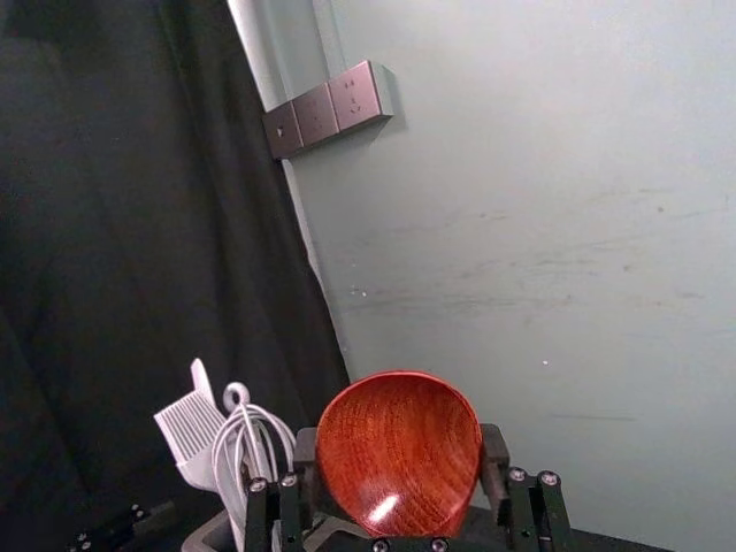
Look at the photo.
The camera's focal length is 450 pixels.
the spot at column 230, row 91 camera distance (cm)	83.6
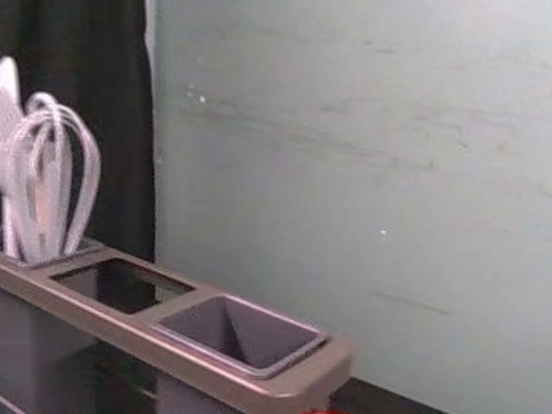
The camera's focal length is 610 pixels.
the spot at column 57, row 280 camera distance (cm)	30.7
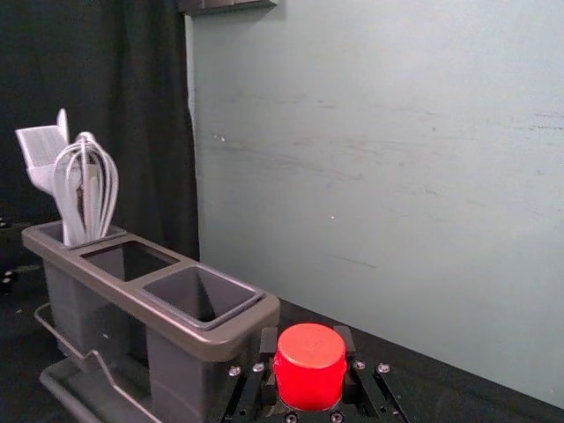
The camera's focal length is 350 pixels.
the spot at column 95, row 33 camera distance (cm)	74.6
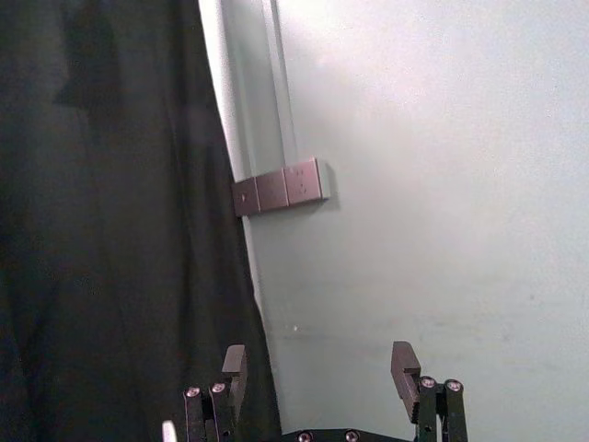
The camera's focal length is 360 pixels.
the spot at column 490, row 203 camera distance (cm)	61.1
